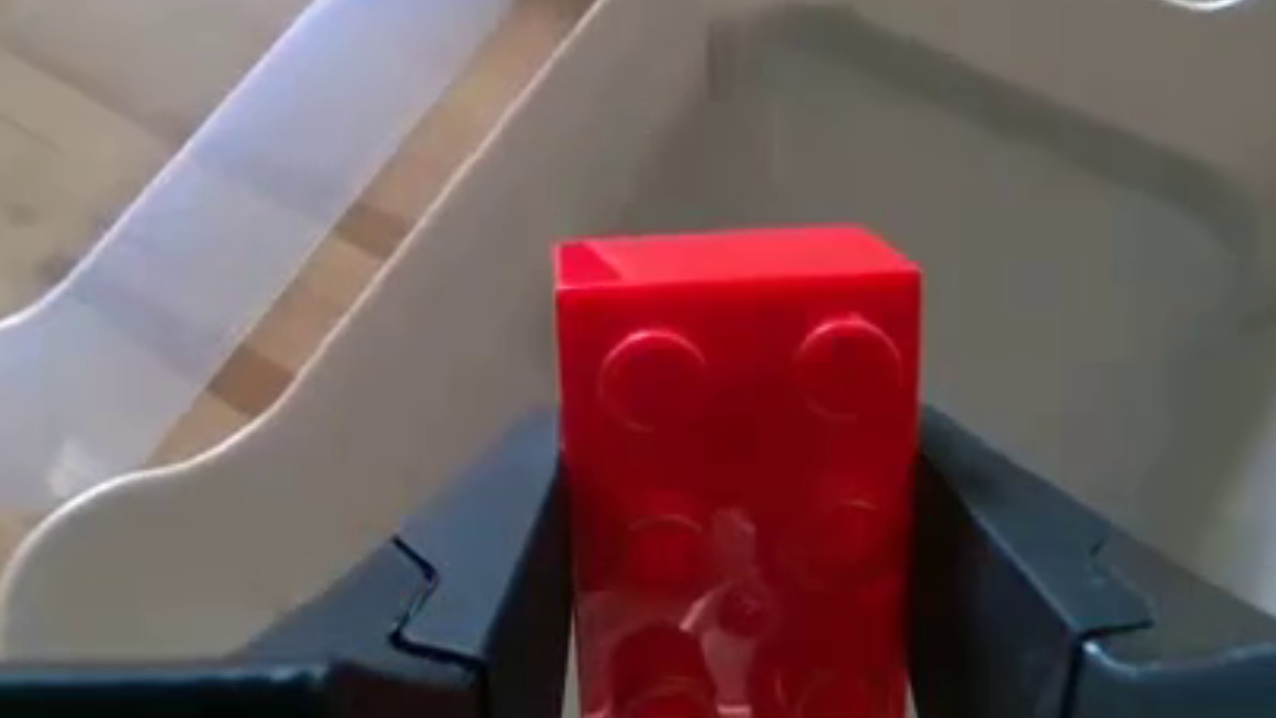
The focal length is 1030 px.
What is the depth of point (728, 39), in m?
0.23
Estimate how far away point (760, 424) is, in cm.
8.7
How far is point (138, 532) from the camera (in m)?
0.14
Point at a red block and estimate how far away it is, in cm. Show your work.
Pixel: (741, 335)
Edges: (576, 535), (906, 535)
Span in the image = 906 − 576 = 330 px
Actual span ≈ 2.9 cm
Depth = focal length × actual span / span in the image = 1030 × 2.9 / 330 = 9.1 cm
